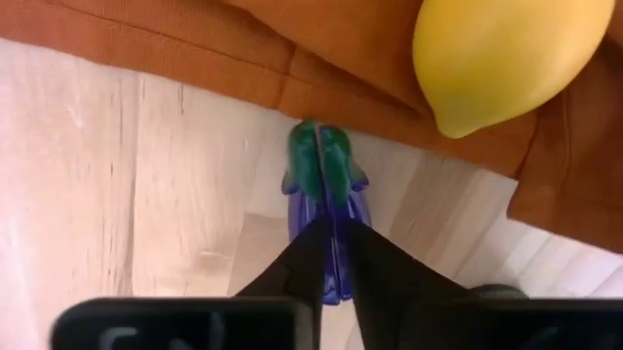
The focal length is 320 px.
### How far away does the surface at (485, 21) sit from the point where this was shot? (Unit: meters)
0.077 m

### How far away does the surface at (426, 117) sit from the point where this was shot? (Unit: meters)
0.116 m

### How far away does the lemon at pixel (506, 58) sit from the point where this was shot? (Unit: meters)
0.079 m

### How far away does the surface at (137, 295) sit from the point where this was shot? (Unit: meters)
0.162 m

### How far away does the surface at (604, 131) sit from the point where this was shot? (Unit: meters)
0.105 m

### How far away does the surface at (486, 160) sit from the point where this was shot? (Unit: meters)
0.135 m

